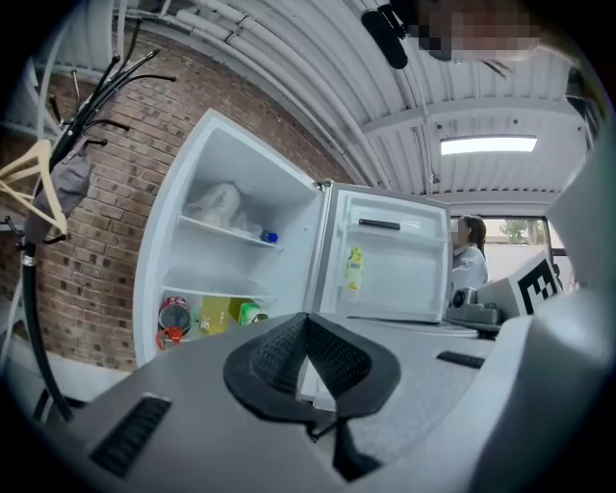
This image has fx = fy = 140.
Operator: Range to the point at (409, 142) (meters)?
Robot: 1.567 m.
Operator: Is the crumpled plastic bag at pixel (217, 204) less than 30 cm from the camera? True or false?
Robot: False.
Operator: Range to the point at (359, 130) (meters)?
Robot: 1.249 m.
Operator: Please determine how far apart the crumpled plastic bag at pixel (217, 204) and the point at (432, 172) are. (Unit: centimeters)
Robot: 257.9 cm.
